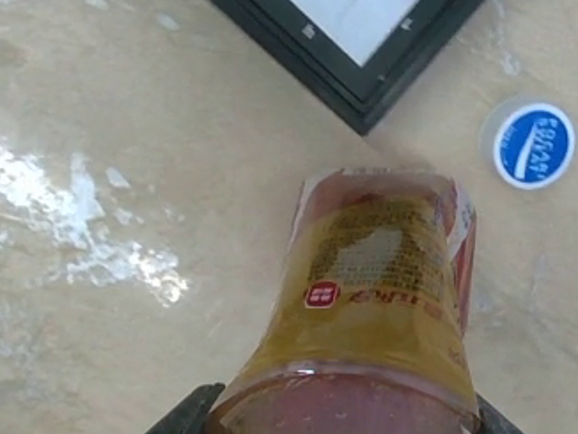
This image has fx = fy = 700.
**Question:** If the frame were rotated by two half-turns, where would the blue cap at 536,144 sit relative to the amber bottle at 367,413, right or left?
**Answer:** right

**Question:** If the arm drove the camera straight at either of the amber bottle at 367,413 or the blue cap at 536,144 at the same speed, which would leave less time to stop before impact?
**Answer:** the amber bottle

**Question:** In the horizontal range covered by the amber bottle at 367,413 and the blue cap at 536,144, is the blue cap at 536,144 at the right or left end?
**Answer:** right

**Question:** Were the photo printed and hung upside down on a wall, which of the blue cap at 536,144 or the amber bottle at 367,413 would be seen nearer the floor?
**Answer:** the blue cap

